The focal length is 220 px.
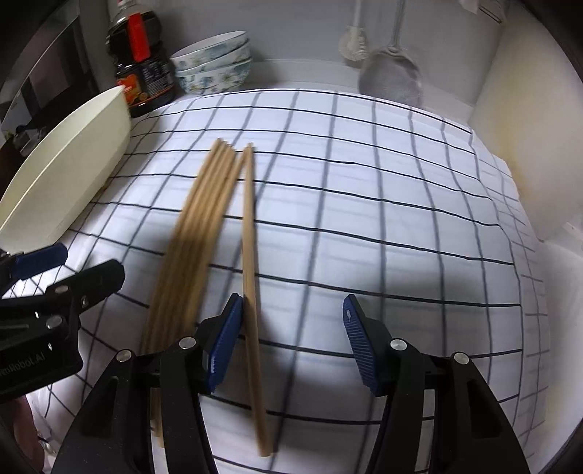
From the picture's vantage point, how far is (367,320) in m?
0.092

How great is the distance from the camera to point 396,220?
15.5 centimetres

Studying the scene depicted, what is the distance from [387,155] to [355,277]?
13.7 cm

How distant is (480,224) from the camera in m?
0.150

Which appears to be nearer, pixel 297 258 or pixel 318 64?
pixel 297 258

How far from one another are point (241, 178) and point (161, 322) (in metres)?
0.125

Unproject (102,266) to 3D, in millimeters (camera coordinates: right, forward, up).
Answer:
(-99, 85, -9)

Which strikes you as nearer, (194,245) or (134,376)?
(134,376)

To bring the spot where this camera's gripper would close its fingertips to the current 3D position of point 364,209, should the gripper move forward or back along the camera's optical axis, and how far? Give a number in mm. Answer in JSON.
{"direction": "forward", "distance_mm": 31}

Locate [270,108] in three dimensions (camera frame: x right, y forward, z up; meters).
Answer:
(-0.025, 0.220, 0.161)

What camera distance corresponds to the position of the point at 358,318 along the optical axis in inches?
3.74

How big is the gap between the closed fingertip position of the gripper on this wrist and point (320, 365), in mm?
36

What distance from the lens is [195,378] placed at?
62mm

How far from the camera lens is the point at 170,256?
137 millimetres

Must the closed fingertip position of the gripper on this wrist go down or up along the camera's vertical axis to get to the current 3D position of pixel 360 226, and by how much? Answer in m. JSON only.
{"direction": "up", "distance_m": 0.052}

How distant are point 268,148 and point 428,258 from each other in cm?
16.7

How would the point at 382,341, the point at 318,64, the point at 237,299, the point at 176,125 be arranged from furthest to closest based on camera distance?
the point at 318,64 → the point at 176,125 → the point at 237,299 → the point at 382,341

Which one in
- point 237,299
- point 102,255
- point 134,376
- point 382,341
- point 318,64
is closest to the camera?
point 134,376

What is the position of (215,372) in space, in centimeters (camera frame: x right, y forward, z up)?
(-2.8, 6.8, -4.4)

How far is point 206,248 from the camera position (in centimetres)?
14.0

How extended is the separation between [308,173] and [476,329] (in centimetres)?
17.9

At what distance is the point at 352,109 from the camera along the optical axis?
217 millimetres

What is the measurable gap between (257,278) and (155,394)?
0.099m

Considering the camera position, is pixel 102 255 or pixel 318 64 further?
pixel 318 64

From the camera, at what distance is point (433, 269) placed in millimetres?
135

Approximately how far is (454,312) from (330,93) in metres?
0.259

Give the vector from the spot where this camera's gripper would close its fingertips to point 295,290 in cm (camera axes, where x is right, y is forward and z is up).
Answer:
(0.0, 0.0, 1.2)
